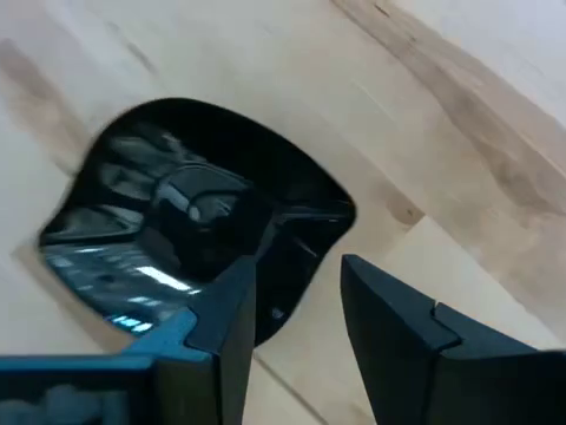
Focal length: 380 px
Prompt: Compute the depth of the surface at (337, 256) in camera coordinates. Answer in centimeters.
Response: 14.9 centimeters

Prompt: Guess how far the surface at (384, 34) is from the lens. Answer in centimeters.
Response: 14.4 centimeters

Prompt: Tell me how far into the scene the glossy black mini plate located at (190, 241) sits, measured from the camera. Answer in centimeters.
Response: 15.2 centimeters

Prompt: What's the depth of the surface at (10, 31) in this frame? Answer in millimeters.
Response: 156 millimeters

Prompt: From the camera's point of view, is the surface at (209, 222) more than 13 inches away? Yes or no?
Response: no

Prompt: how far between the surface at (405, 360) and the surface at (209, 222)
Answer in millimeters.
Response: 97 millimeters

